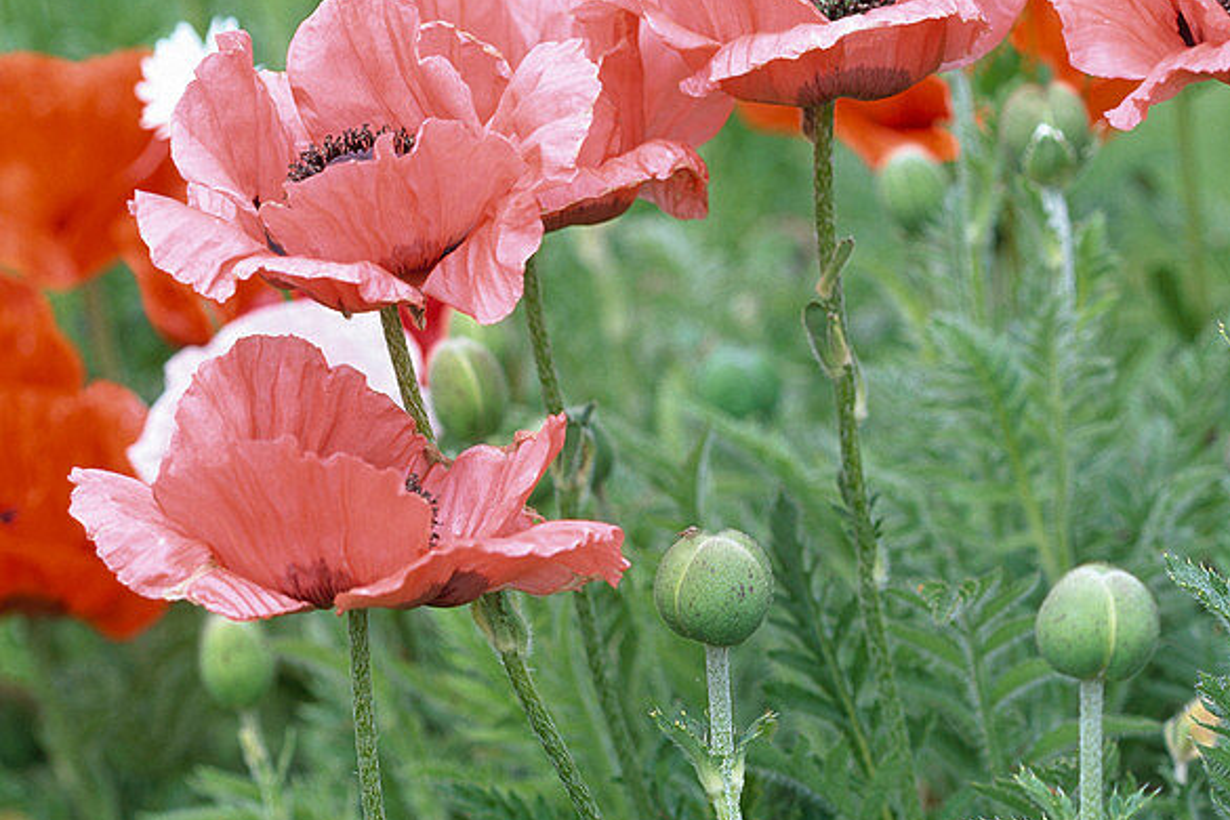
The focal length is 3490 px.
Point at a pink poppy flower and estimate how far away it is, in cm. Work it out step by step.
Pixel: (326, 501)
Edge pixels: (72, 478), (619, 533)
Size in pixels = sqrt((619 - 72)^2 + (533 - 478)^2) = 550 px
Real size: about 11.4 cm
Distance = focal length * real size / size in pixels = 3490 * 11.4 / 550 = 72.3 cm
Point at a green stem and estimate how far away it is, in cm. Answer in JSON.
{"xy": [856, 501], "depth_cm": 83.8}
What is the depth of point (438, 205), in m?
0.74
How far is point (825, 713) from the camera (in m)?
0.95
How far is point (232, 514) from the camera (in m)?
0.72
